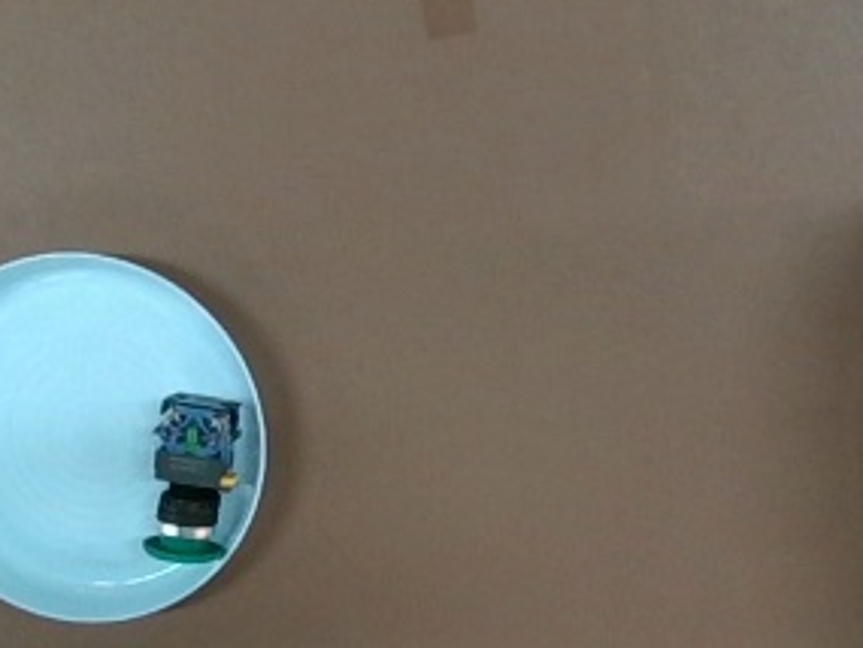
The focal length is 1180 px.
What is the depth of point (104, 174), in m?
0.570
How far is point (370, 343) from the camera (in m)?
0.574
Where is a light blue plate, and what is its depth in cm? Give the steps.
Pixel: (37, 383)
Opposite edges: (81, 255), (81, 619)
Apparent span = 619 - 255 = 364 px
Actual span ~ 18.2 cm
Distance = focal length * actual span / apparent span = 1180 * 18.2 / 364 = 59.0 cm
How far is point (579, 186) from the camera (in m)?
0.556
